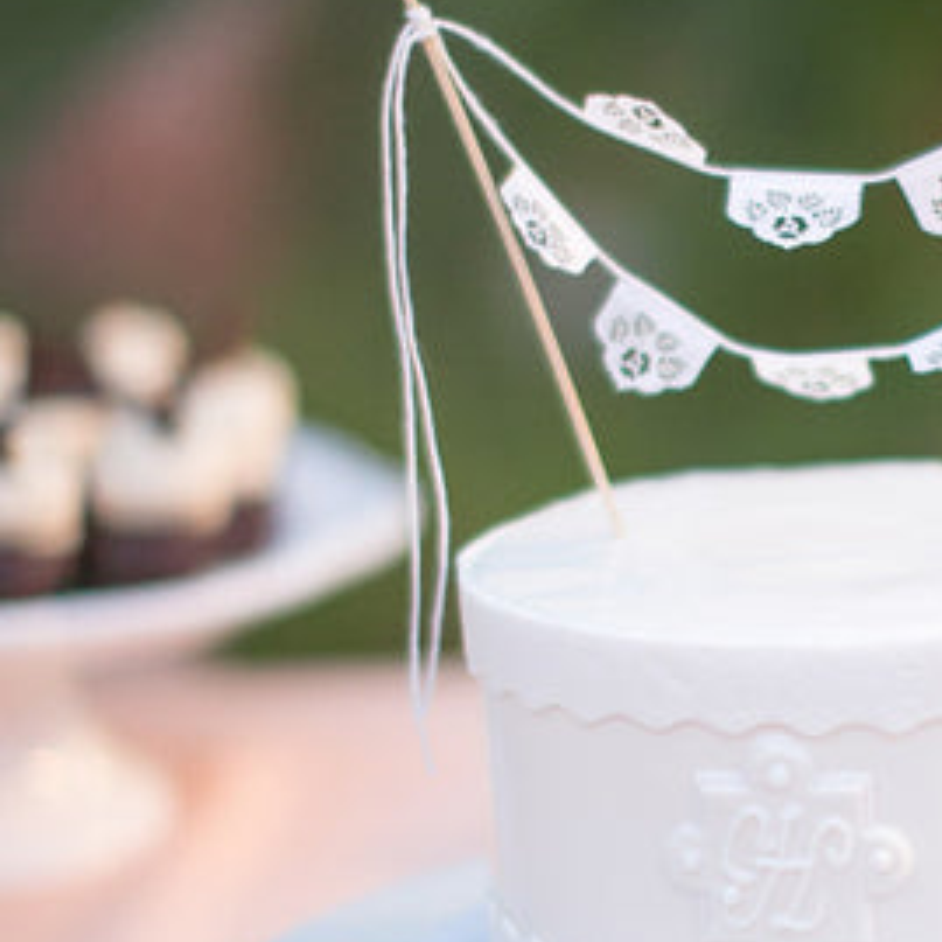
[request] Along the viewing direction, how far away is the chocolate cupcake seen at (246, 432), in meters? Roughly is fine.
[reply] 1.24 metres
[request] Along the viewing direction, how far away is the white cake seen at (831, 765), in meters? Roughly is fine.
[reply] 0.80 metres
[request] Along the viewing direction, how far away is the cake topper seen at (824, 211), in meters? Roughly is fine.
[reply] 0.85 metres
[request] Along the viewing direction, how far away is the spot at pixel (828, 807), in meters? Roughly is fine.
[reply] 0.80 metres
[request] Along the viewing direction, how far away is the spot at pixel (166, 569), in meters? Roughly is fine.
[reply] 1.19 metres
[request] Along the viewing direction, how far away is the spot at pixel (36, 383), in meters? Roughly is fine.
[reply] 1.28 metres
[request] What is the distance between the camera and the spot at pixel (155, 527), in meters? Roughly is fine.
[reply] 1.18 metres
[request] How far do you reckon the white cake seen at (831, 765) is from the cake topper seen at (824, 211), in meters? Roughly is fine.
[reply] 0.13 metres
